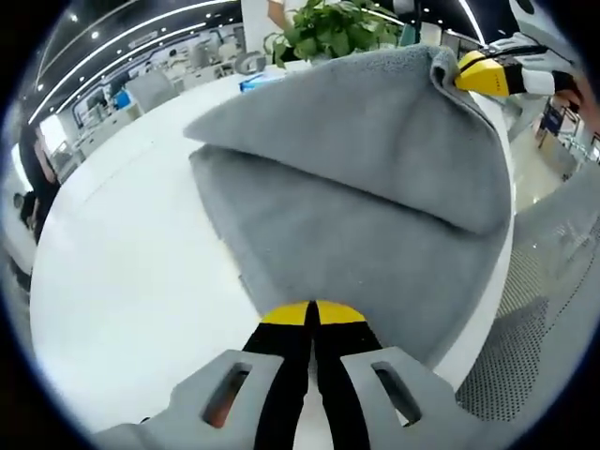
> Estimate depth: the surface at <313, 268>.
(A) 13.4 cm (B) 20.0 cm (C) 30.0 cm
A
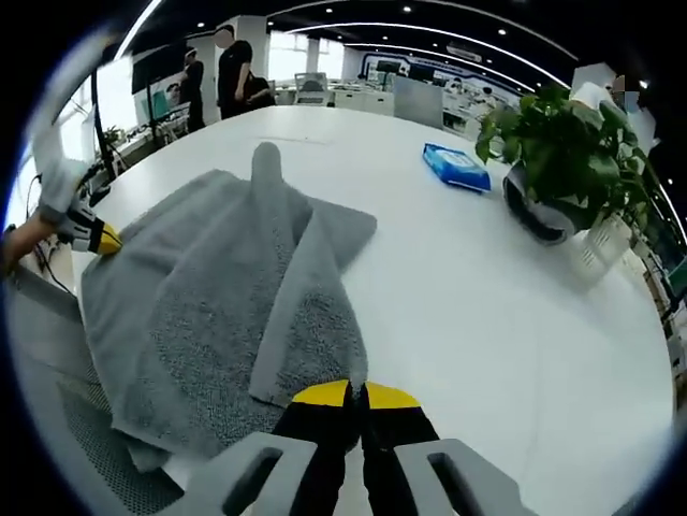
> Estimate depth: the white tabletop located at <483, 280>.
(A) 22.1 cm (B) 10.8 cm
A
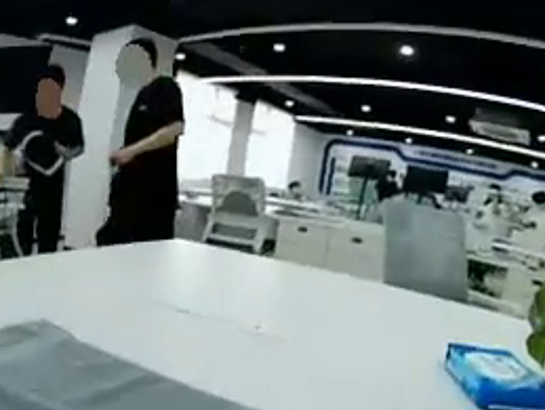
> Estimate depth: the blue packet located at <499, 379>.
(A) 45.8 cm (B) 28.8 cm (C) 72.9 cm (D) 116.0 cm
A
